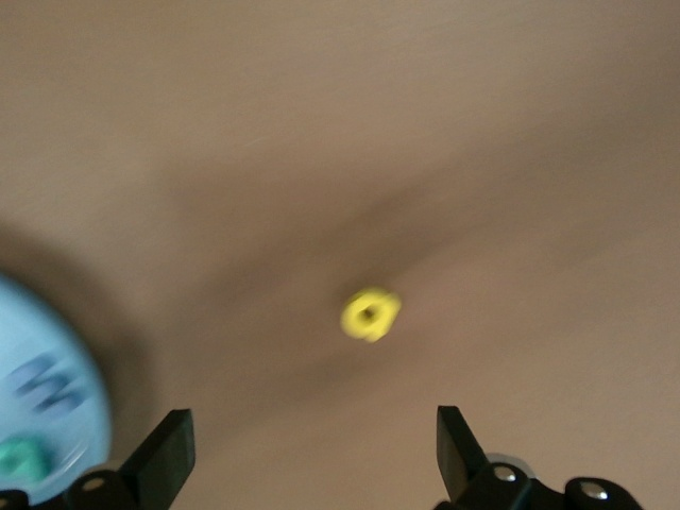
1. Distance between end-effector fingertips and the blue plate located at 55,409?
Straight-line range from the fingertips to the blue plate located at 55,409: 17.4 centimetres.
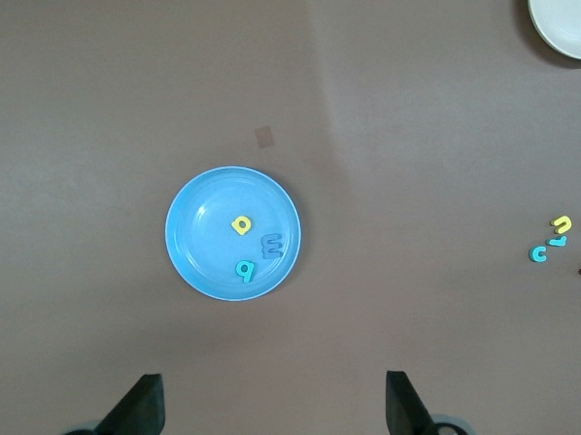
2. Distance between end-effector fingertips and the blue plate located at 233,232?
Straight-line range from the fingertips to the blue plate located at 233,232: 42.0 centimetres.
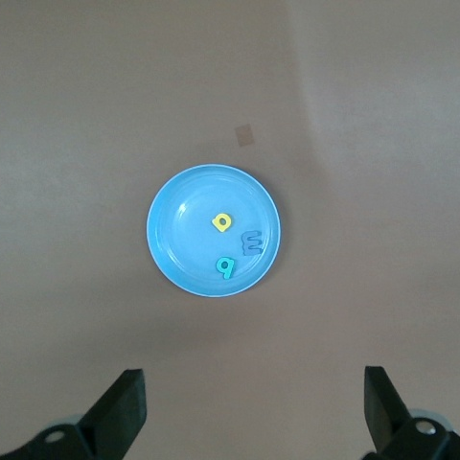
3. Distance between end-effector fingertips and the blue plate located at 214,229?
Straight-line range from the fingertips to the blue plate located at 214,229: 42.1 centimetres.
